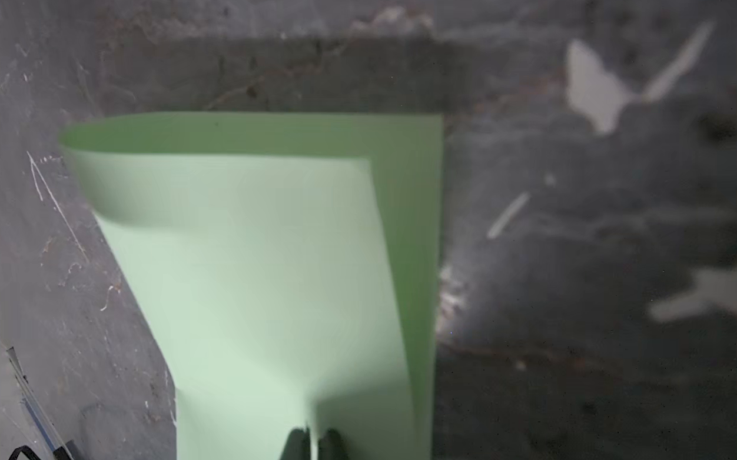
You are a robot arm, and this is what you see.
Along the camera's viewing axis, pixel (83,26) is 4.3 inches out.
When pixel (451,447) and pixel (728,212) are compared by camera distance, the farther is pixel (451,447).
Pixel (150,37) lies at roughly 3.6 inches from the camera.
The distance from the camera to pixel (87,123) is 4.8 inches.
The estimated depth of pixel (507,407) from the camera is 2.6 inches.
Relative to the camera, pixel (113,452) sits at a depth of 9.8 inches.
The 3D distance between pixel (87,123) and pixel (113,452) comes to 9.0 inches.
